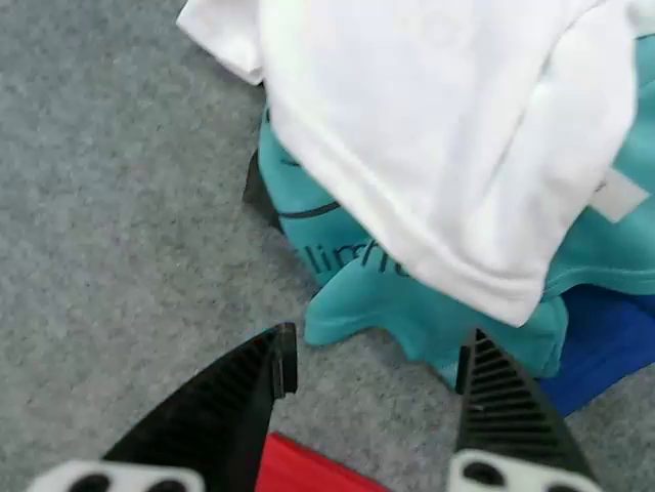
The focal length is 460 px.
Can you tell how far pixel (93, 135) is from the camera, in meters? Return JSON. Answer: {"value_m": 0.248}
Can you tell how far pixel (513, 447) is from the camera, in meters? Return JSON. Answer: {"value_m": 0.080}
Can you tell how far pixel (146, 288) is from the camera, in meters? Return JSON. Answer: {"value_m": 0.253}
